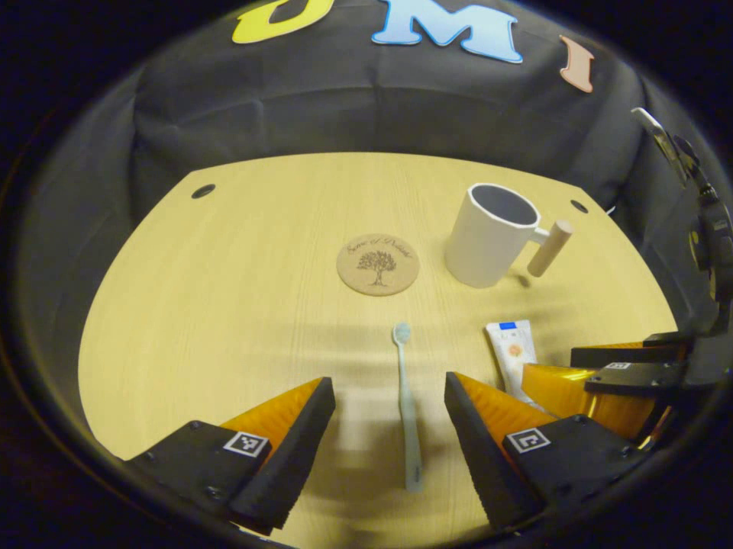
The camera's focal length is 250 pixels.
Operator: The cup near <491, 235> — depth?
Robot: 19.2 centimeters or so.
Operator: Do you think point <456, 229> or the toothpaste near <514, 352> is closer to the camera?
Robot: The toothpaste near <514, 352>, by the look of it.
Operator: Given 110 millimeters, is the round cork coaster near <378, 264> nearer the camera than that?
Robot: no
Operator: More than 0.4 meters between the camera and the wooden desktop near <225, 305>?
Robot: no
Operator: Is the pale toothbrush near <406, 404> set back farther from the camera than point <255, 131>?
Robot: no
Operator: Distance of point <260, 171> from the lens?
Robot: Close to 41.2 centimeters.
